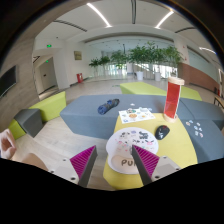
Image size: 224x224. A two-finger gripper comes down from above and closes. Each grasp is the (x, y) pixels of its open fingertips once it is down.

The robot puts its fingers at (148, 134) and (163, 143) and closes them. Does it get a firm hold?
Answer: No

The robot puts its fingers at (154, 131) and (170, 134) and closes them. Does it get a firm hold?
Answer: Yes

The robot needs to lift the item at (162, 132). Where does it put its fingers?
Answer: [[155, 129], [168, 137]]

